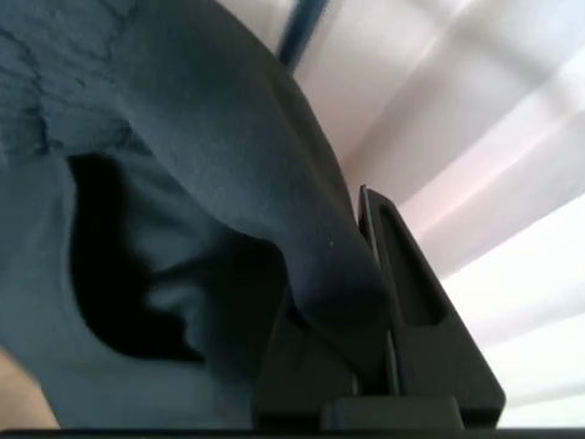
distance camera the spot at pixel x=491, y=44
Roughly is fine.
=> Roughly 17 in.
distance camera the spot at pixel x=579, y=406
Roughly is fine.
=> Roughly 32 in.
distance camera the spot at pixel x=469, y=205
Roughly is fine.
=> Roughly 23 in.
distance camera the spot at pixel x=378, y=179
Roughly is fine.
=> Roughly 26 in.
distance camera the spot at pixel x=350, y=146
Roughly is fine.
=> Roughly 25 in.
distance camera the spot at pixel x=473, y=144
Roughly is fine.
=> Roughly 20 in.
